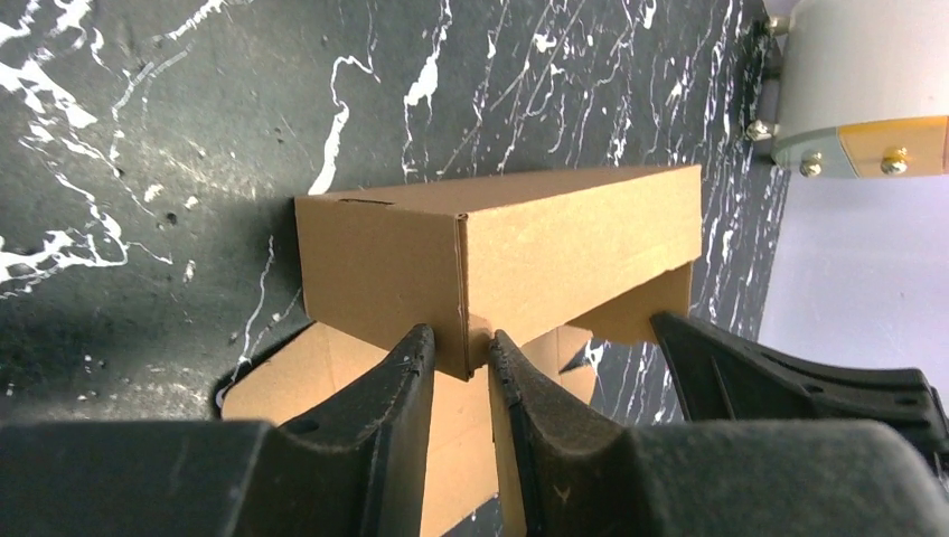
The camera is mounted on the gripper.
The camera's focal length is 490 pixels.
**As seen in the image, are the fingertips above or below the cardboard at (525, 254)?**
below

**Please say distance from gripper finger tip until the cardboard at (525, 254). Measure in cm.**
3.1 cm

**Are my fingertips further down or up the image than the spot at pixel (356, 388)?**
up

